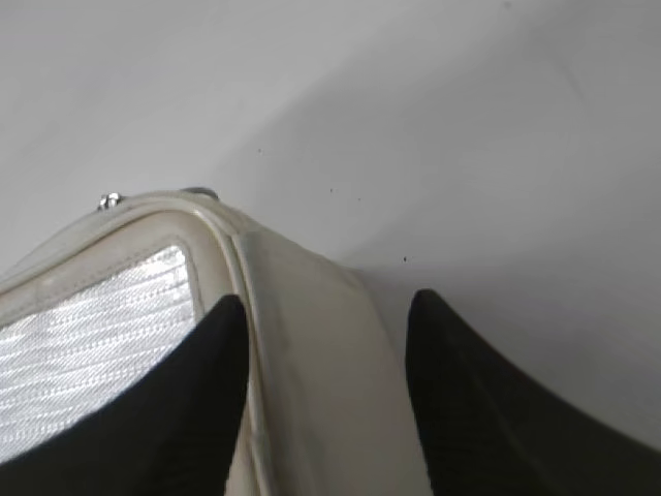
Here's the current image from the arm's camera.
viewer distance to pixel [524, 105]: 24 cm
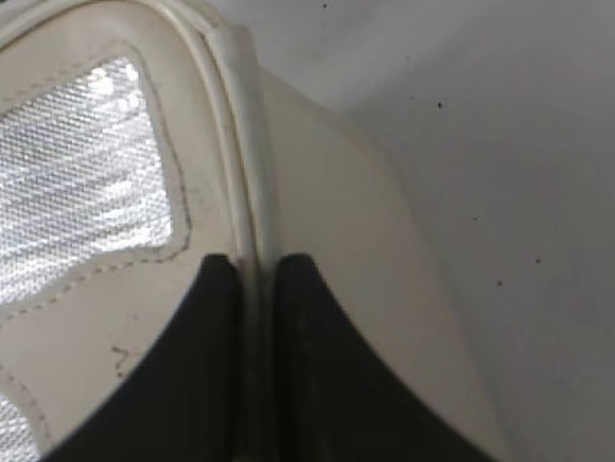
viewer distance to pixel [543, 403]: 23 cm
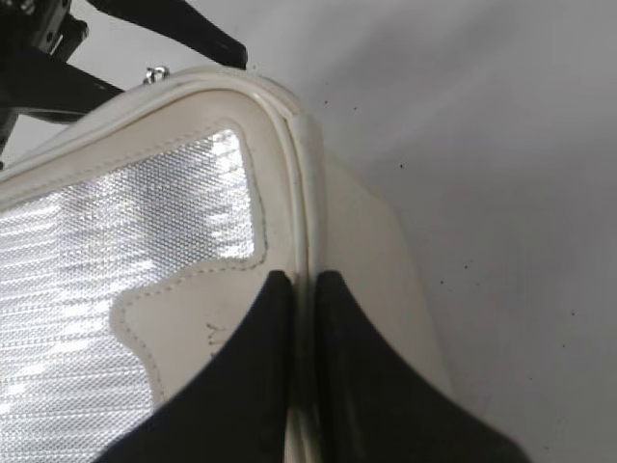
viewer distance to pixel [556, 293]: 21 cm
